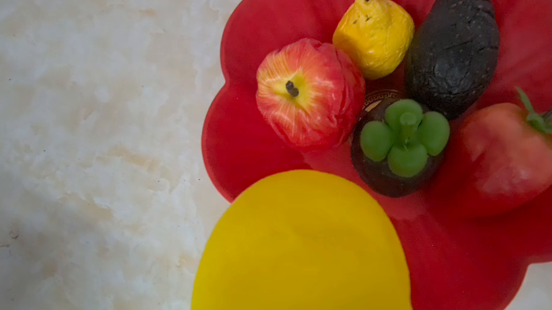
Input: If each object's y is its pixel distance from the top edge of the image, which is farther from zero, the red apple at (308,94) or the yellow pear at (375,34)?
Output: the red apple
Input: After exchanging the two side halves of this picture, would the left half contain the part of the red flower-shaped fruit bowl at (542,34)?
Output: yes
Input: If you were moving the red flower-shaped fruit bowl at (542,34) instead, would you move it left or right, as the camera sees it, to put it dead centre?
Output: left
